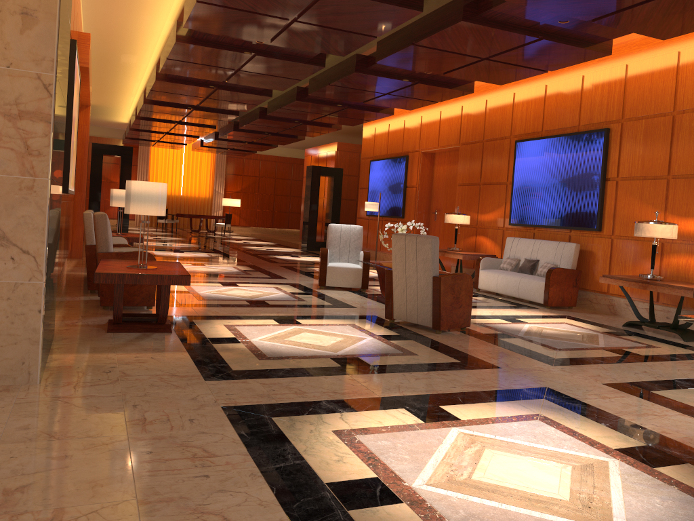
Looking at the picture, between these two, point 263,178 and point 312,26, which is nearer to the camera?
point 312,26

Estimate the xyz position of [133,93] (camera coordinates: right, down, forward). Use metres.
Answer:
(-6.15, -4.11, 17.33)

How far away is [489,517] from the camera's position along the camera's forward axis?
2.27 m

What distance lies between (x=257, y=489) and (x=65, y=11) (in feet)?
10.7

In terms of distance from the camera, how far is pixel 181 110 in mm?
14061

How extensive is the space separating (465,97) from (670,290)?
646 centimetres

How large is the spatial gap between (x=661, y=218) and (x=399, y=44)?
4.00 metres

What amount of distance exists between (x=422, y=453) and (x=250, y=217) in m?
26.3

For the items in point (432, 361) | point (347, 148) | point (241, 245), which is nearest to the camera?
point (432, 361)

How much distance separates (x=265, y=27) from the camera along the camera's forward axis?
719 centimetres

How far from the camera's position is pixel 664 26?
6202 millimetres

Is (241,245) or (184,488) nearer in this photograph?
(184,488)

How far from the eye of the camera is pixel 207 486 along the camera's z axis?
2.37 m

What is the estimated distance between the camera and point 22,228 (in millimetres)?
3422

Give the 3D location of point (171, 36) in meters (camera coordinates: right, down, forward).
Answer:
(-2.50, -2.85, 8.58)

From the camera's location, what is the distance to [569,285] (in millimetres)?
8458

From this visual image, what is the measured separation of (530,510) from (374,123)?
45.8 feet

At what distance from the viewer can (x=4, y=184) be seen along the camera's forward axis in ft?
11.1

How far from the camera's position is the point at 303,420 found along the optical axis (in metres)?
3.20

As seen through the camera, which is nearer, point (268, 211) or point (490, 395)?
point (490, 395)

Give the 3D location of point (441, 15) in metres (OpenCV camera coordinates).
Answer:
(1.08, -2.53, 6.88)

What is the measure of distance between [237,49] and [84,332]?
4.94 meters

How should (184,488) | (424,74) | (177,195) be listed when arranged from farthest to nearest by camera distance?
(177,195), (424,74), (184,488)
